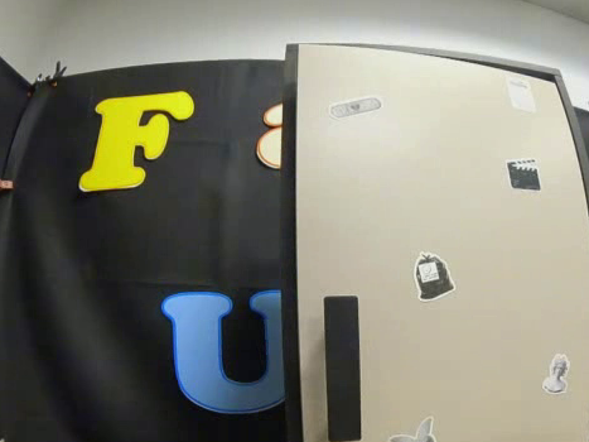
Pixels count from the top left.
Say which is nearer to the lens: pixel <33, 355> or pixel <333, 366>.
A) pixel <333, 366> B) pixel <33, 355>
A) pixel <333, 366>
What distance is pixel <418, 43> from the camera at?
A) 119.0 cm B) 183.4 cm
A) 119.0 cm
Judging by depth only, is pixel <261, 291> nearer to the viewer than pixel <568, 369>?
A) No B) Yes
A) No
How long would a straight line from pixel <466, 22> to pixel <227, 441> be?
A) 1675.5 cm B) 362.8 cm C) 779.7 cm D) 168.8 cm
D) 168.8 cm
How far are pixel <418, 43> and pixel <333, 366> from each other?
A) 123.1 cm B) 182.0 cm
A) 123.1 cm
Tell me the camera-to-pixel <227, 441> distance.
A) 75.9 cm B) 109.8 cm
A) 75.9 cm
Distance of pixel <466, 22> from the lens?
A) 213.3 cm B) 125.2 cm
B) 125.2 cm
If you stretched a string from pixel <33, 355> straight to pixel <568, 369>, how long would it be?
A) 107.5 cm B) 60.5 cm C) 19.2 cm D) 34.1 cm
A) 107.5 cm
